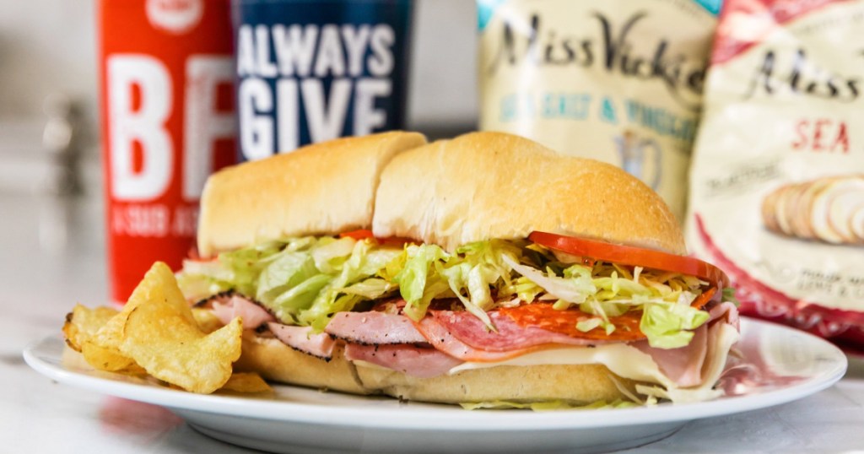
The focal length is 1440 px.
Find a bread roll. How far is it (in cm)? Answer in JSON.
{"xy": [430, 215], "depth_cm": 49.5}
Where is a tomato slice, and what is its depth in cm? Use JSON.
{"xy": [632, 256], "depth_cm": 45.4}
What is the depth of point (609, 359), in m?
0.442
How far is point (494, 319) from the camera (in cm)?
45.4
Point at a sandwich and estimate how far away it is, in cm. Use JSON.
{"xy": [458, 274], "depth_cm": 46.9}
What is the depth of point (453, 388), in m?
0.459
